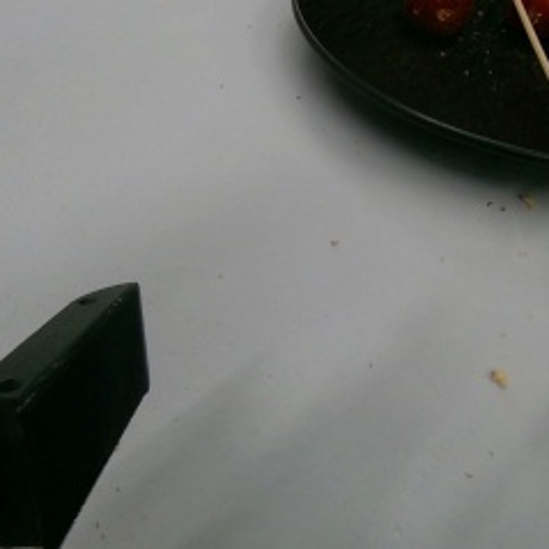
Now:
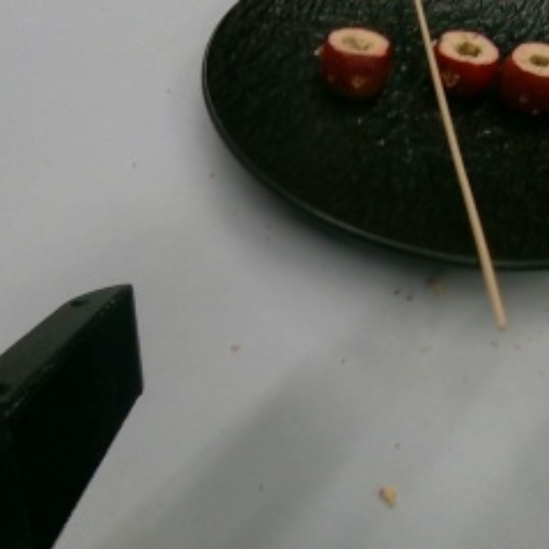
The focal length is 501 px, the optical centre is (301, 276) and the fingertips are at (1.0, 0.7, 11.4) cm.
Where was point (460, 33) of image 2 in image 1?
out of view
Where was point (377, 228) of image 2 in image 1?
[478, 131]
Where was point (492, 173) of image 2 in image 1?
out of view
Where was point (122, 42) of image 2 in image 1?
out of view
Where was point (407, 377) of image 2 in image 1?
[508, 277]
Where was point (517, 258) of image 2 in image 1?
out of view
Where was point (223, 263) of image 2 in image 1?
[316, 171]
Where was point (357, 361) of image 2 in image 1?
[456, 261]
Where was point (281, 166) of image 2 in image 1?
[374, 79]
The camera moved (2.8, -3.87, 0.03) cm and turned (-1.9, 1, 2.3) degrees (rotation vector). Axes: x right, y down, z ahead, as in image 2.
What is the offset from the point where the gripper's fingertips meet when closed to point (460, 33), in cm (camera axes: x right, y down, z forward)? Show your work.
In image 1: out of view, so can't triangulate
Depth by eye: about 21.8 cm
Right of the camera: about 7.0 cm
Down from the camera: about -10.7 cm
Offset = (right, down, depth) - fingertips = (7.0, -10.7, 21.8) - (1.0, 0.7, 11.4) = (6.0, -11.4, 10.4) cm
Between the fingers? no
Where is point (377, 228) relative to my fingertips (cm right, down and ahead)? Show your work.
In image 1: (478, 131)
Lens distortion: small
Corrected for the turn = (478, 131) rotated by (1.9, -1, -2.3) degrees = (464, 107)
Parallax in y = 107 - 228 = -121 px
Pixels from centre = 107 - 276 = -169 px
Depth = (focal length * move down - pixels from centre * move ahead) / parallax = (501 * (-3.87) - (-169) * 0.03) / (-121) = (-1938.87 - (-5.07)) / (-121) = -1933.8 / (-121) = 16.0 cm
Right of the camera = (x - centre x) * depth / focal length = (377 - 301) * 16.0 / 501 = 2.4 cm
Down from the camera = (y - centre y) * depth / focal length = (228 - 276) * 16.0 / 501 = -1.5 cm
Offset = (right, down, depth) - fingertips = (2.4, -1.5, 16.0) - (1.0, 0.7, 11.4) = (1.4, -2.2, 4.6) cm
Between the fingers? no
